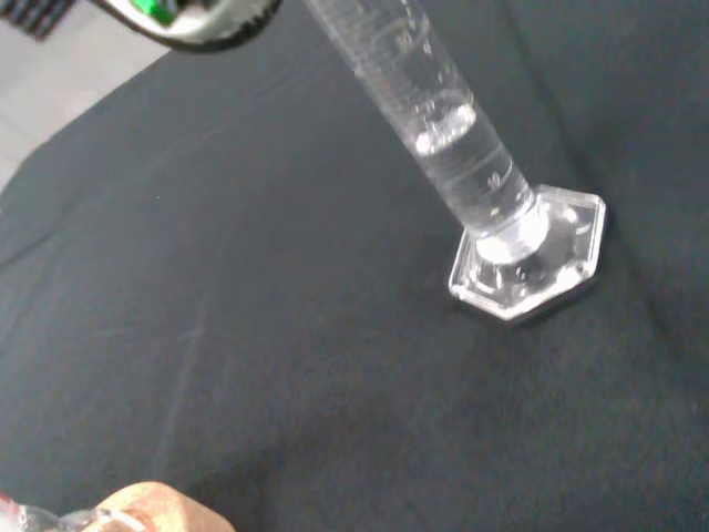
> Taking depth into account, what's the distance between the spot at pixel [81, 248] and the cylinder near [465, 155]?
Estimated: 435 mm.
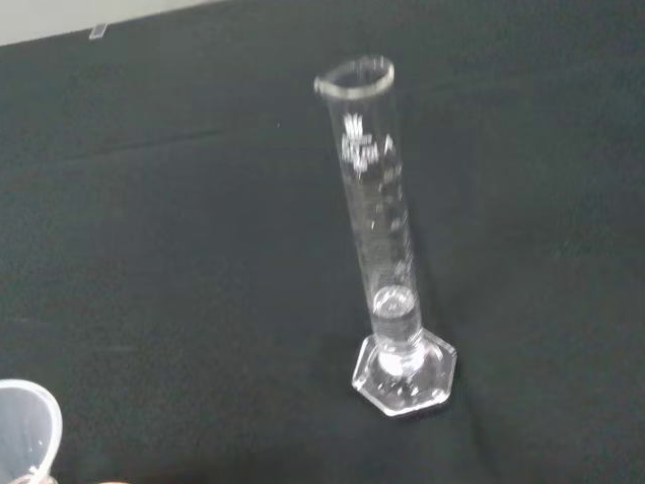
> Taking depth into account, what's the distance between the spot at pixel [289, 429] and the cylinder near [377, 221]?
Estimated: 147 mm.
